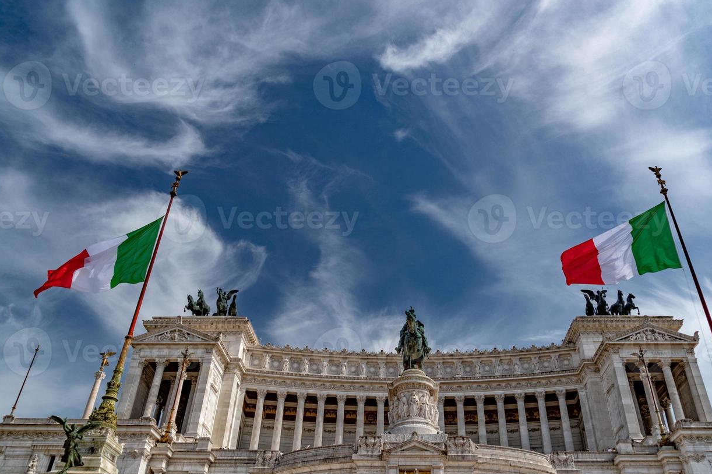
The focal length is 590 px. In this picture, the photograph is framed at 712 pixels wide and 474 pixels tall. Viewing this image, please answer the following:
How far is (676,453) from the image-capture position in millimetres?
44655

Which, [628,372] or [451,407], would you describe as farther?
[451,407]

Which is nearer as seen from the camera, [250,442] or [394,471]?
[394,471]

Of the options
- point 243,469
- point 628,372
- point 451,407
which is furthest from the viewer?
point 451,407

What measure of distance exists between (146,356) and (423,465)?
4252 cm

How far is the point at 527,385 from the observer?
67.8 m

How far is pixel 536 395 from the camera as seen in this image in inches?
2640

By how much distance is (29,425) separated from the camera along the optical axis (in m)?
50.2

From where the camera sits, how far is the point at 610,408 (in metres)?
59.0

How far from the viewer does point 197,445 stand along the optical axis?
48.5 meters

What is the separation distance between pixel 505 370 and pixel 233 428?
32.3 meters

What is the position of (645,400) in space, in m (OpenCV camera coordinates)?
(32.62, 18.42, 64.69)

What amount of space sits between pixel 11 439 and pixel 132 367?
15.2 m

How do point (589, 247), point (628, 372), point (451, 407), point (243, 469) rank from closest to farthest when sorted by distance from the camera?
point (589, 247) < point (243, 469) < point (628, 372) < point (451, 407)

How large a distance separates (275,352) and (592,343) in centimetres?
3696

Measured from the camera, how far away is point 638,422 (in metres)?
54.7

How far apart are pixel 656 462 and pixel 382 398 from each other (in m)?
31.8

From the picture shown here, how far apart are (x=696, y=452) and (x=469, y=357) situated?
3074cm

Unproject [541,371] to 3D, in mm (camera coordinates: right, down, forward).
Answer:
(22002, 15951, 68593)

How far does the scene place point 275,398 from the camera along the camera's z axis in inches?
2823

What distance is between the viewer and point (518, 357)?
7049 centimetres

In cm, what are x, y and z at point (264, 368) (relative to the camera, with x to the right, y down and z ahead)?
(-1076, 1561, 6982)

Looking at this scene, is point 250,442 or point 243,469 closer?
point 243,469
